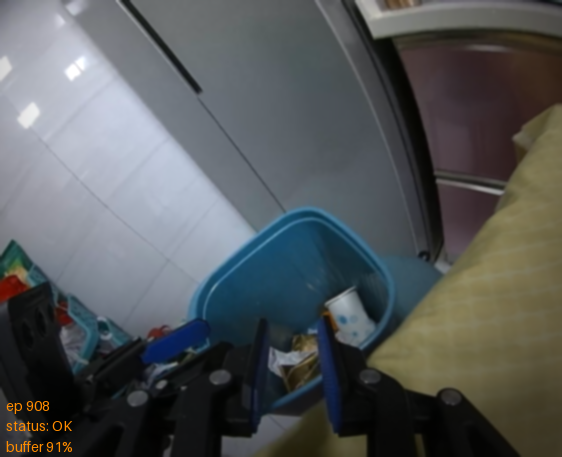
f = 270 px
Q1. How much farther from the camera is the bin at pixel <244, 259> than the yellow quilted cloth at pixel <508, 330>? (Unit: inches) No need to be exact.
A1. Approx. 9 inches

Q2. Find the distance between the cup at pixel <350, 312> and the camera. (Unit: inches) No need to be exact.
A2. Approx. 12 inches

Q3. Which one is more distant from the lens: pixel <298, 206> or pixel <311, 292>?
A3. Pixel <298, 206>

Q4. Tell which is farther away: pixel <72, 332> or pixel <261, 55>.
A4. Pixel <72, 332>

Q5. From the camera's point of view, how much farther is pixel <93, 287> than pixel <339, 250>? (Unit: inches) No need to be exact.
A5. Approx. 27 inches

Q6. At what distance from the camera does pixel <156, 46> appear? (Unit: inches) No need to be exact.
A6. Approx. 24 inches

